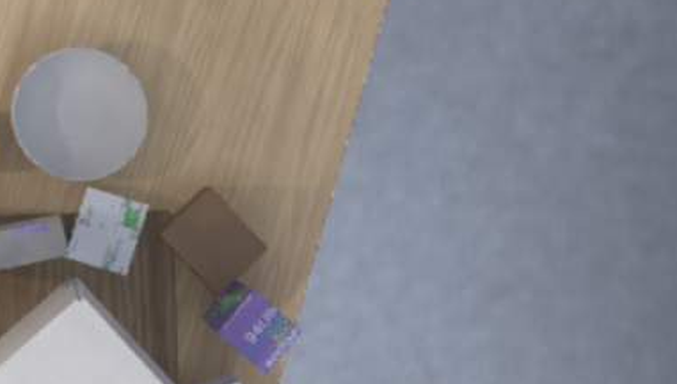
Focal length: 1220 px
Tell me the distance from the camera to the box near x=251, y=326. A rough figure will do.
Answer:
Close to 1.3 m.
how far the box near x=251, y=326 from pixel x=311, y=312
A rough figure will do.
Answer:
It comes to 1.1 m.
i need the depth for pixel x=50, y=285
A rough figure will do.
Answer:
Close to 1.4 m.
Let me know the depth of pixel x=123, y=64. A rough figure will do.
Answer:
Pixel x=123, y=64 sits about 1.4 m away.
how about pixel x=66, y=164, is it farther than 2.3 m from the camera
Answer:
no
